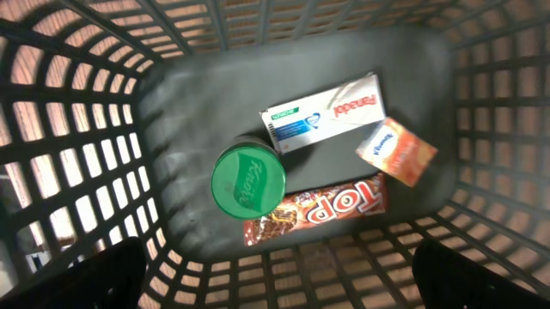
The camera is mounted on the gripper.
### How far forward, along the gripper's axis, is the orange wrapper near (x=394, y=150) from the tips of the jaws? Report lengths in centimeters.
About 20.8 centimeters, forward only.

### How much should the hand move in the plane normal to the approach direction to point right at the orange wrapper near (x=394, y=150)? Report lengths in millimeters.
The alignment correction needed for the orange wrapper near (x=394, y=150) in the end effector's frame is 129 millimeters to the right and 59 millimeters down.

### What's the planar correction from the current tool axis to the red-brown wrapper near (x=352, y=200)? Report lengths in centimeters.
Move 8.8 centimeters to the right and 11.7 centimeters down.

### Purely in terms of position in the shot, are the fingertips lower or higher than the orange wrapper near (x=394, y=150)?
The fingertips are lower in the shot.

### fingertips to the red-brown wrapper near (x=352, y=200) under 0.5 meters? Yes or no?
yes

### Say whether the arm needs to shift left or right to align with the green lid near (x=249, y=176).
Left, I think.

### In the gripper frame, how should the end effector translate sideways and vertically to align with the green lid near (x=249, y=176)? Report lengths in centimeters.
The alignment correction needed for the green lid near (x=249, y=176) in gripper coordinates is 2.0 centimeters to the left and 3.3 centimeters down.

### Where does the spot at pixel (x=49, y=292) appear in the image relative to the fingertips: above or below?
In the image, the spot at pixel (x=49, y=292) is below the fingertips.

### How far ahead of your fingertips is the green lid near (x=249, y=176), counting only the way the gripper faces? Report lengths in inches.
Roughly 4.3 inches ahead of the tips.

